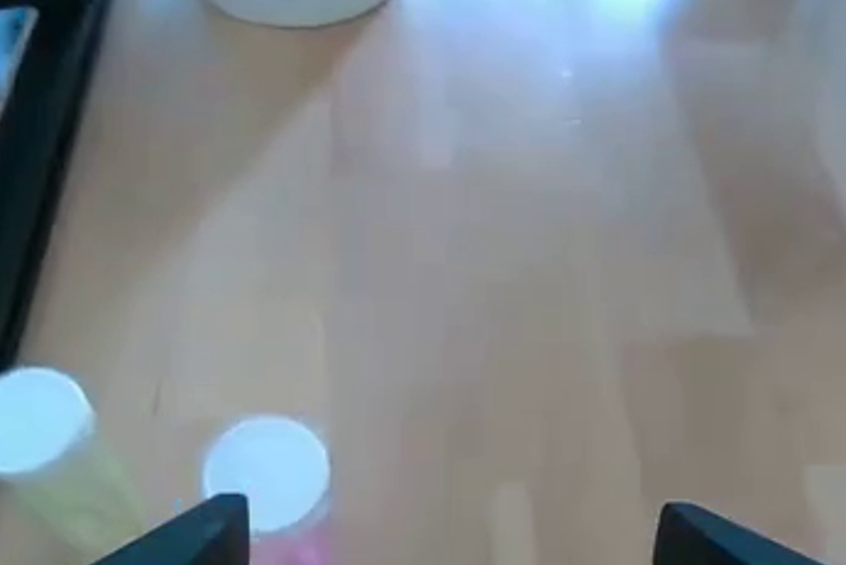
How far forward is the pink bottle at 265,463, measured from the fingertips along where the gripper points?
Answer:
0.055 m.
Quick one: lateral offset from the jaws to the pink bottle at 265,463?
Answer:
Left 0.035 m.
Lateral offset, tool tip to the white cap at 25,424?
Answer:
Left 0.088 m.
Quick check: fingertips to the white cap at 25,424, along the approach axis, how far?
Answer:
0.063 m.
